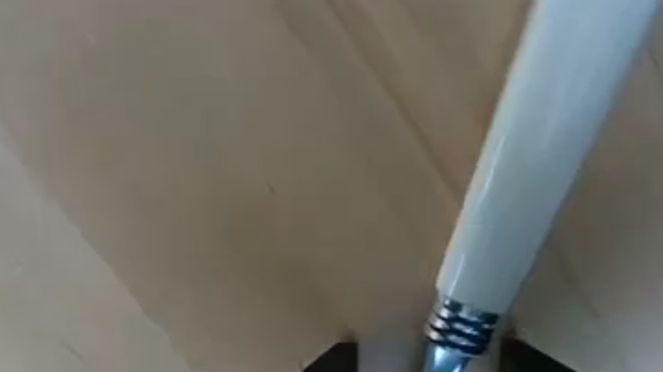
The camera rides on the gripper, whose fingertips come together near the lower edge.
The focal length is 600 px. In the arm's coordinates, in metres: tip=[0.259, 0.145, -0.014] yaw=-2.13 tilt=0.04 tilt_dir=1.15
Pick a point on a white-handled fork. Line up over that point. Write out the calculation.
White-handled fork: pixel (560, 96)
Where the gripper would land: (434, 370)
Offset right in the image ≈ 0.016 m
Offset up in the image ≈ 0.050 m
Image right, in the arm's axes = (cos(yaw), sin(yaw)) = (cos(-2.13), sin(-2.13)) = (-0.531, -0.848)
Image up, in the arm's axes = (-sin(yaw), cos(yaw)) = (0.848, -0.531)
Move = offset right * image right + offset up * image up = 0.016 * (-0.531, -0.848) + 0.050 * (0.848, -0.531) = (0.034, -0.040) m
Goal = tip + move = (0.259, 0.145) + (0.034, -0.040) = (0.293, 0.105) m
Distance to move = sqrt(0.034^2 + (-0.040)^2) = 0.052 m
Already lined up (within 0.02 m)? 0.052 >= 0.02, so no
